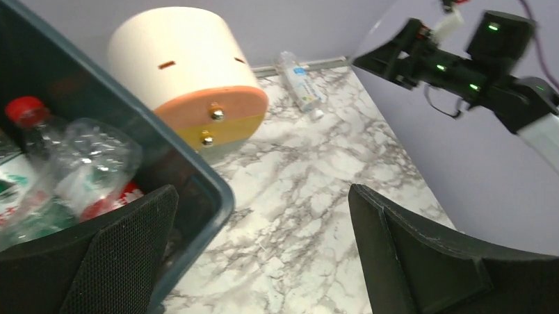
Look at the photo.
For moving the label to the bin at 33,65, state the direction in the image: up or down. up
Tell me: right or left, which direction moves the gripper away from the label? right
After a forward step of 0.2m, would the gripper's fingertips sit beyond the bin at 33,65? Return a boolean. True
